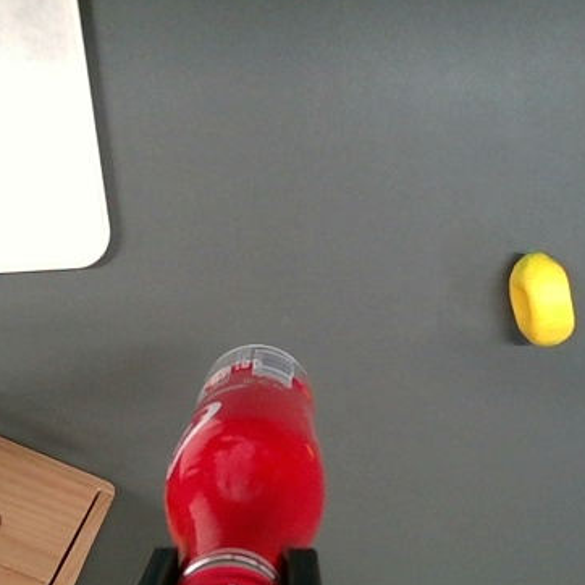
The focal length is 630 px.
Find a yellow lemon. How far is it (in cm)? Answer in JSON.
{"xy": [540, 290], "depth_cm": 52.2}
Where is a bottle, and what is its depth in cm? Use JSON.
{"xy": [246, 471], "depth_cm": 17.1}
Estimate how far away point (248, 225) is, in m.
0.55
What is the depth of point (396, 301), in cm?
57.2
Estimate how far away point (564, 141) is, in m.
0.52
